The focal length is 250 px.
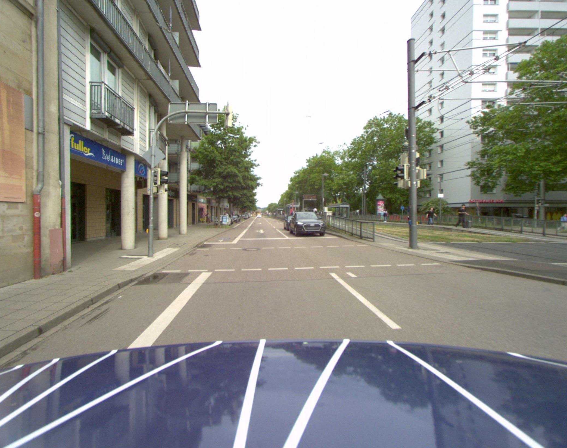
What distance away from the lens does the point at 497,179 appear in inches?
1427

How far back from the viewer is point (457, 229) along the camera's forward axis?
19.5 metres

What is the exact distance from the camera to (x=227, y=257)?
9044 mm

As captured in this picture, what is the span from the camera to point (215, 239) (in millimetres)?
15473

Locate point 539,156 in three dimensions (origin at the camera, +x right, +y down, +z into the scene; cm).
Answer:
(2700, -725, 2858)

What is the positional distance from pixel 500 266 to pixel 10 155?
11718 mm

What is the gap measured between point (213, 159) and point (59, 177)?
20.1 metres

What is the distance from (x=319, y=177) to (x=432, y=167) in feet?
76.5

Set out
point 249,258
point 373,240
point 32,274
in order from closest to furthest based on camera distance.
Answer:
point 32,274, point 249,258, point 373,240

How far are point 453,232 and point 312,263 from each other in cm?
1580

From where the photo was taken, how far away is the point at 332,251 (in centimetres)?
1065

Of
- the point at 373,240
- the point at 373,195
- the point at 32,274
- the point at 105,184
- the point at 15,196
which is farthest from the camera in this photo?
the point at 373,195

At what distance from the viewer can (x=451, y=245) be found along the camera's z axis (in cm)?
1210

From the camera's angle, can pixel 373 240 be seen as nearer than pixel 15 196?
No

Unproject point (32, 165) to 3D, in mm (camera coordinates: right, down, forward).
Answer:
(-5331, -1237, 4750)

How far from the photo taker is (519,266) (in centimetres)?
757

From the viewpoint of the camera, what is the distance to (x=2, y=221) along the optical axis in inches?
165

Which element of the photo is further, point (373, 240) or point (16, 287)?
point (373, 240)

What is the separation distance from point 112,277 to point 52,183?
2613mm

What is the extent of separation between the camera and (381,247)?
1109 centimetres

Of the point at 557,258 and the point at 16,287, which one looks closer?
the point at 16,287

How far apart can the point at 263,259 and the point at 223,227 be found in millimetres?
19501

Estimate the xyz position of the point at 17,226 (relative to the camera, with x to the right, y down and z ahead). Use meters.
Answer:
(-5.32, 0.05, 4.50)
